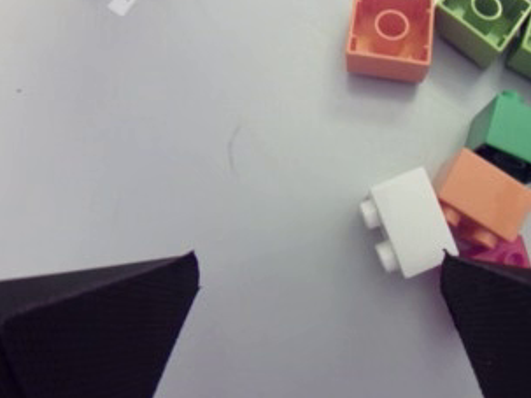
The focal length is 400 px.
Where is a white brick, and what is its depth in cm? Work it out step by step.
Position in the image: (409, 227)
Opposite edges: (387, 179), (425, 270)
Size in the image = √((425 - 387)² + (270 - 179)²) = 99 px
Real size ≈ 3.2 cm
Depth = focal length · real size / size in the image = 400 · 3.2 / 99 = 12.9 cm
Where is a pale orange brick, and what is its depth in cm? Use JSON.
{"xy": [486, 195], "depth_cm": 12.1}
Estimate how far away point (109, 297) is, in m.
0.062
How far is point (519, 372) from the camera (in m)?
0.064
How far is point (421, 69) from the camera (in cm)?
14.3
